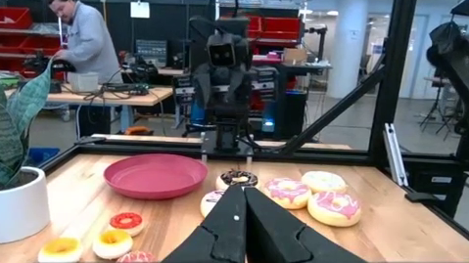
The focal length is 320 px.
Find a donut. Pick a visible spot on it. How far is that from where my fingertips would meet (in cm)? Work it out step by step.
Where the fingertips would meet: at (244, 204), depth ≈ 11.0 cm
Donut: at (333, 207), depth ≈ 49.2 cm
Ahead = object depth − fingertip depth = 49.2 − 11.0 = 38.2 cm
Right of the fingertips ≈ 17.4 cm
Down from the fingertips ≈ 7.2 cm
Straight-line distance = √(ahead² + right² + down²) = √(38.2² + 17.4² + 7.2²) = 42.6 cm
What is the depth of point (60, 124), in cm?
380.8
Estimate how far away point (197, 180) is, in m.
0.60
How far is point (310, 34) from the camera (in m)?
4.39
